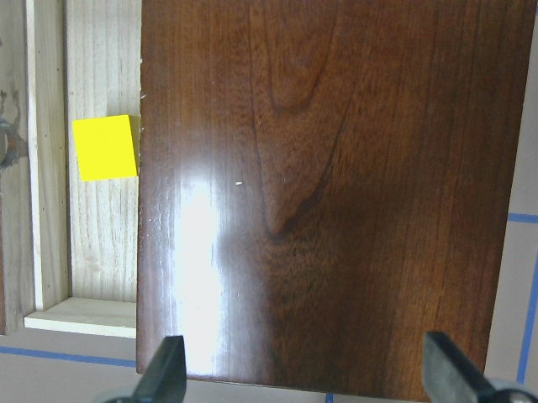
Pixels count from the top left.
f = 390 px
<question>To center the block at (105, 147) on the gripper's axis, what sideways and vertical motion is required?</question>
<answer>0.148 metres left, then 0.084 metres up</answer>
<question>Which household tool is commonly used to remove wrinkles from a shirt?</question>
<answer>A clothes iron</answer>
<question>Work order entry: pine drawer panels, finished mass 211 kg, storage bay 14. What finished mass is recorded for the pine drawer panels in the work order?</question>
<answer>The recorded finished mass is 211 kg.</answer>
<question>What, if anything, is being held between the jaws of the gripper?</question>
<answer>The gripper does not appear to be holding anything.</answer>
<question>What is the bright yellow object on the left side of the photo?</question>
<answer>A small block</answer>
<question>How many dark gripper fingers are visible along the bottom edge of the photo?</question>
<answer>Two gripper fingers are visible.</answer>
